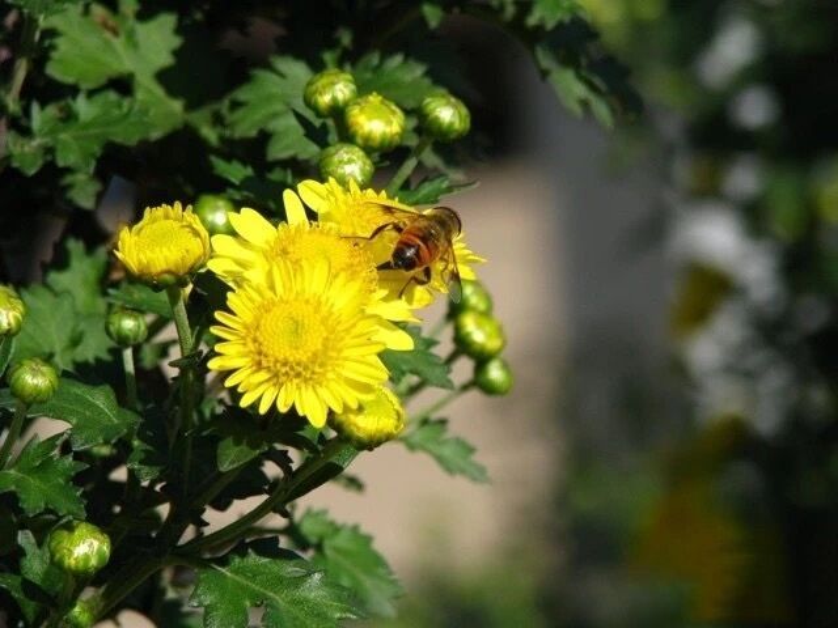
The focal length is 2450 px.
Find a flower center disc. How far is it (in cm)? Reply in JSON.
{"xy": [296, 339], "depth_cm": 34.4}
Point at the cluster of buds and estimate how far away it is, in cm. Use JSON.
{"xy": [375, 123], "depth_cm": 38.6}
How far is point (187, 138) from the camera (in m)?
0.440
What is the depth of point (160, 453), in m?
0.361
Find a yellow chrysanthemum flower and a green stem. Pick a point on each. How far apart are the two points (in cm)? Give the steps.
Yellow chrysanthemum flower: pixel (296, 253), depth ≈ 35.2 cm
Green stem: pixel (185, 372), depth ≈ 35.6 cm
Difference in the image plane ≈ 2.4 cm
Depth difference = 35.6 − 35.2 = 0.4 cm
Total distance = √(difference in the image plane² + depth difference²) = √(2.4² + 0.4²) = 2.4 cm
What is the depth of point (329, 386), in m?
0.344
